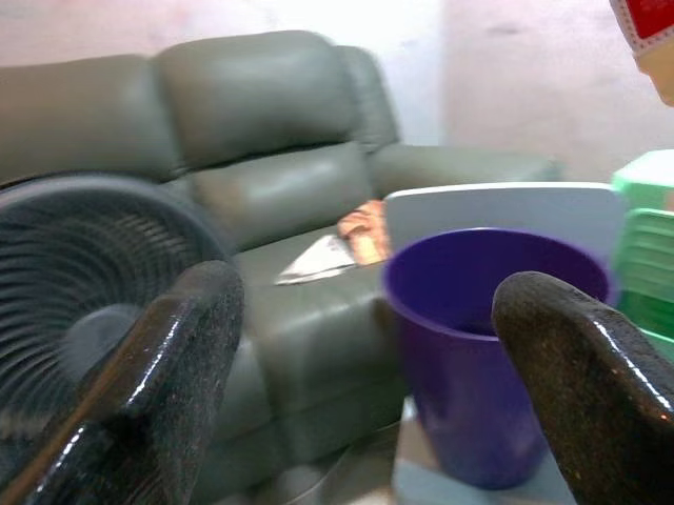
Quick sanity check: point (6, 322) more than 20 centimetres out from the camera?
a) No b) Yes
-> b)
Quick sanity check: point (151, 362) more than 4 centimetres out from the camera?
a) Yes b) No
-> a)
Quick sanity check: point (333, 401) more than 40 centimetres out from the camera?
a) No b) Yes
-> b)
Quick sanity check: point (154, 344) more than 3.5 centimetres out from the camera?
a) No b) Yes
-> b)
